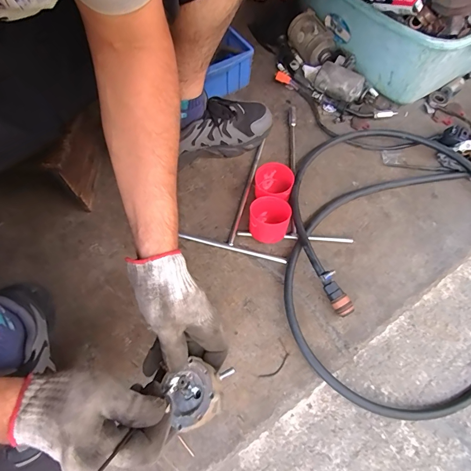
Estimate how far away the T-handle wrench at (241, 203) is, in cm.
60.0
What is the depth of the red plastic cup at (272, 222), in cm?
53.7
